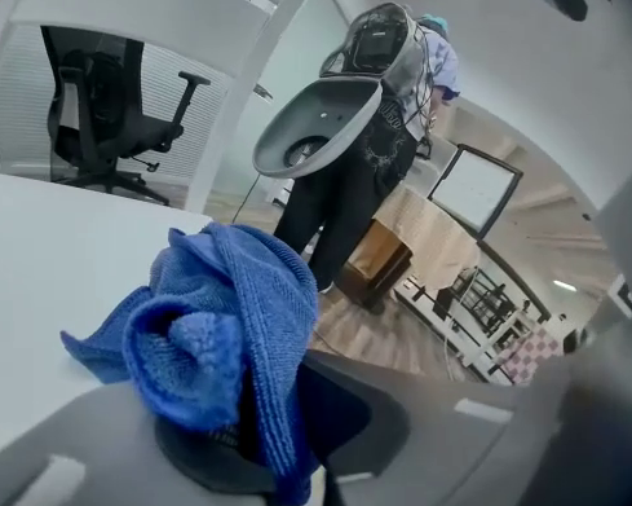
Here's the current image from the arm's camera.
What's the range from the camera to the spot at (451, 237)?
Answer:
That's 91.7 centimeters.
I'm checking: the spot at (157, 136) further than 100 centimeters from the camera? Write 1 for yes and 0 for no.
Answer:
0
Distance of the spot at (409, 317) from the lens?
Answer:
That's 175.5 centimeters.
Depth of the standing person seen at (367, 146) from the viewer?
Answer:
I'd say 65.5 centimeters.
